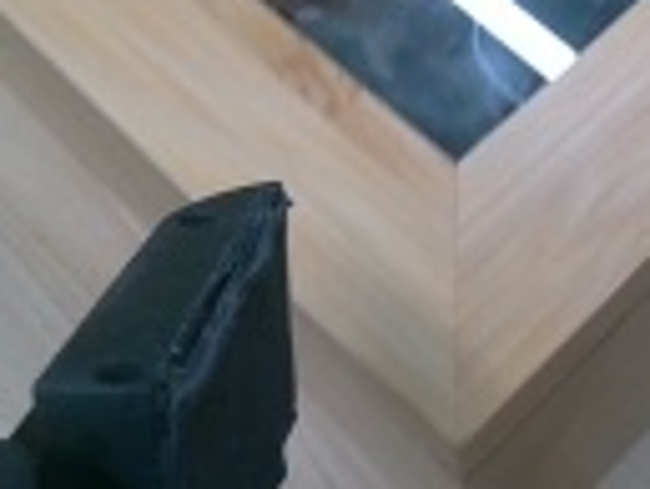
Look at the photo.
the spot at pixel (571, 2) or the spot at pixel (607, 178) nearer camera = the spot at pixel (607, 178)
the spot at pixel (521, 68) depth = 15.7 cm
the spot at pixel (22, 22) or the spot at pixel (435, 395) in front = the spot at pixel (435, 395)
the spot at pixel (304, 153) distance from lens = 12.8 cm
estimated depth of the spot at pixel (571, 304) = 11.3 cm
